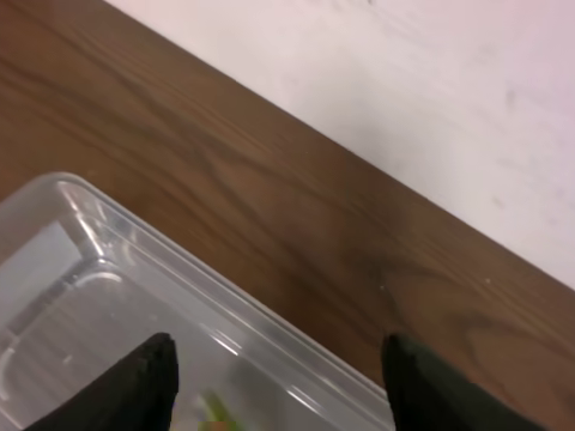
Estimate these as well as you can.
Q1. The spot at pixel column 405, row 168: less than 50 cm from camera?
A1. yep

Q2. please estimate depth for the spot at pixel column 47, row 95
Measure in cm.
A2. approx. 37.1 cm

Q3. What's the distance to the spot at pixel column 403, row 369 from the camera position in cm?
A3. approx. 7.6 cm

